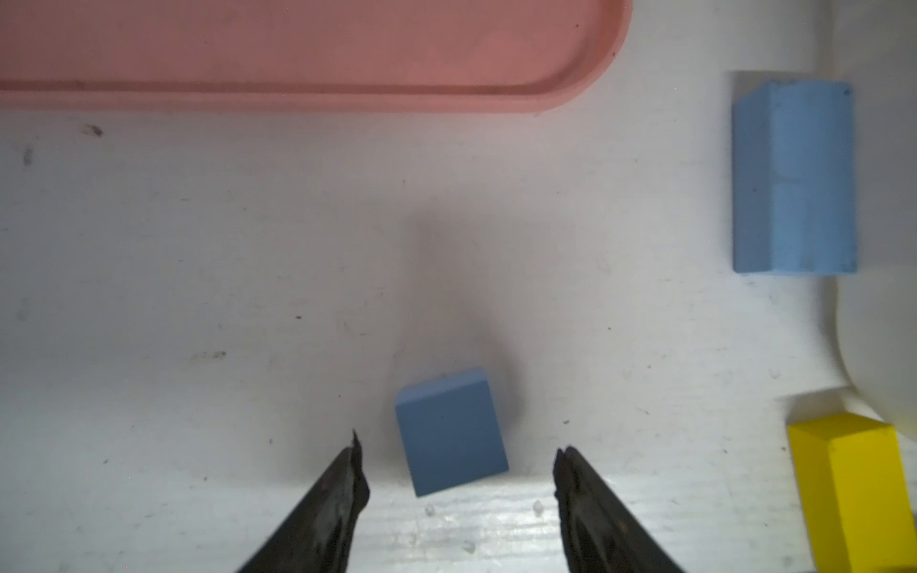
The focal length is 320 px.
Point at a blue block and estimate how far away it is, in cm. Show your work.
Location: (794, 207)
Edge pixels: (794, 81), (795, 274)
Apparent size = sqrt((795 - 794)^2 + (274 - 81)^2) = 193 px
True size ≈ 5.9 cm
Distance from the camera = focal length * true size / apparent size = 320 * 5.9 / 193 = 9.8 cm
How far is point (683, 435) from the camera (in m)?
0.114
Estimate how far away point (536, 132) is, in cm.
11.5
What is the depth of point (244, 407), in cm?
11.2
